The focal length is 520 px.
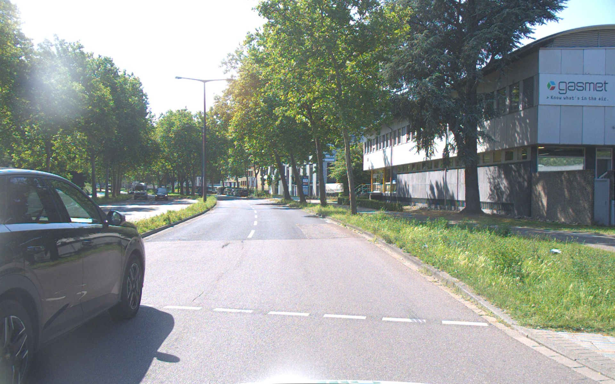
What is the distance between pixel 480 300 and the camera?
6.84 m

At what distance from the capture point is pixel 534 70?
27.0 meters

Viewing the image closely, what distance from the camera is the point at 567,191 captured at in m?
25.1

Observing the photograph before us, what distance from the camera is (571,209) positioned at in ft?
81.0

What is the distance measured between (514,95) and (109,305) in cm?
2798

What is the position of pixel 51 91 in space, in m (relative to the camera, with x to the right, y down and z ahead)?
(-17.56, -6.24, 34.75)

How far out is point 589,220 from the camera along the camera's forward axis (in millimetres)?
23384

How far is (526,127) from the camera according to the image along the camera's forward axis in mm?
27725

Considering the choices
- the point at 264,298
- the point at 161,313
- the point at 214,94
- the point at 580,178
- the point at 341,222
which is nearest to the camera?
the point at 161,313

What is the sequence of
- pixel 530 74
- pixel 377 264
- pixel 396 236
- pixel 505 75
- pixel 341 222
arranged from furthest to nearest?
1. pixel 505 75
2. pixel 530 74
3. pixel 341 222
4. pixel 396 236
5. pixel 377 264

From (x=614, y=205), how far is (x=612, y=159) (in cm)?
655

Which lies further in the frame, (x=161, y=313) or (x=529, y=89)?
(x=529, y=89)

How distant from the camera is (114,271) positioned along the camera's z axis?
5.41 metres

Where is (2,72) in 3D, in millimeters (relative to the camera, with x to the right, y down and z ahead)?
(-15052, -5396, 25124)

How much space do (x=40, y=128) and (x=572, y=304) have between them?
151 feet

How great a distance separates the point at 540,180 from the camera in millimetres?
27320

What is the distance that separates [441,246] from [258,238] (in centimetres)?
659

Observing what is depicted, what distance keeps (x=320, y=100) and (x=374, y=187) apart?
47153 mm

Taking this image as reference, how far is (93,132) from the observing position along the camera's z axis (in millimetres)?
45072

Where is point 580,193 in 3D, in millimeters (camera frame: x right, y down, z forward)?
(12424, 219, 24001)

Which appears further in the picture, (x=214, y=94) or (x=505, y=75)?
(x=214, y=94)

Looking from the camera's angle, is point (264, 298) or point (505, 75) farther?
point (505, 75)

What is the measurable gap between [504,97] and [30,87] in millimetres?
30293
